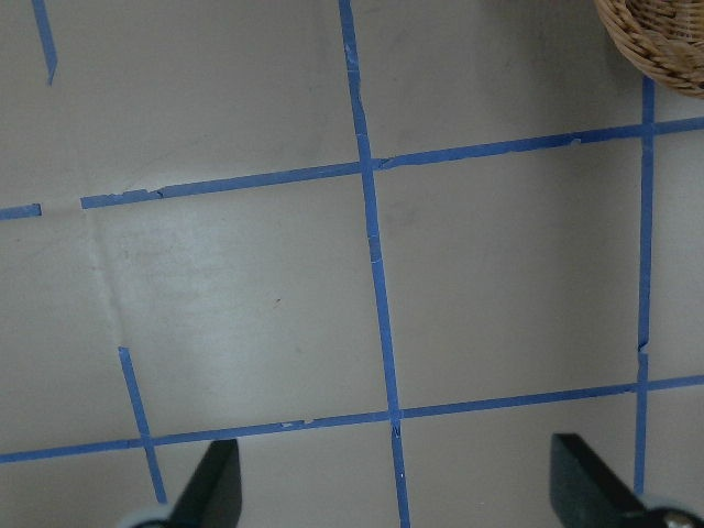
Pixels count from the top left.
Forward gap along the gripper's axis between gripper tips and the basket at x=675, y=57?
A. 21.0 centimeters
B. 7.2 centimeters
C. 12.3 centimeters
A

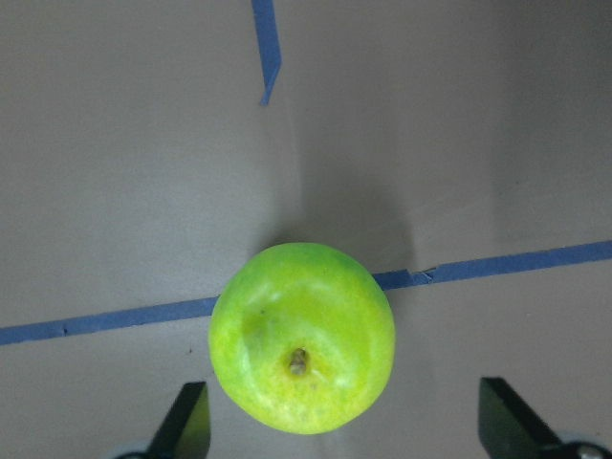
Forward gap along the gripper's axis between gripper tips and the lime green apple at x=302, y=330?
2.0 centimeters

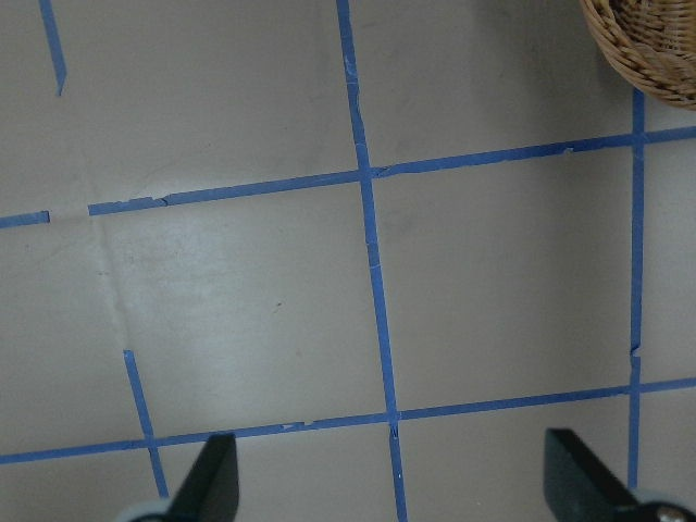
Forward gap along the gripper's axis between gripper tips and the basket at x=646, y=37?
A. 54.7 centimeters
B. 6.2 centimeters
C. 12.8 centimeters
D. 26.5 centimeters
D

